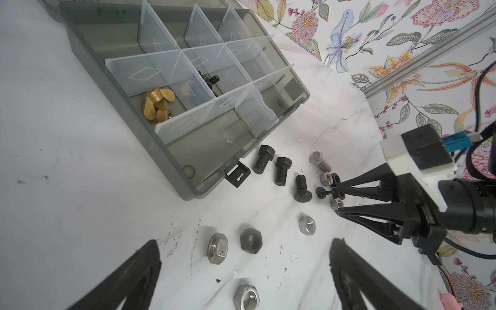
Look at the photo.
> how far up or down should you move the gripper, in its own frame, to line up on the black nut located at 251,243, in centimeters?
down 9.6 centimetres
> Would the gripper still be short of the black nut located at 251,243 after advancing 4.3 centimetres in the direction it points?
yes
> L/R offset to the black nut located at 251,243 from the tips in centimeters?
right 0.9 centimetres
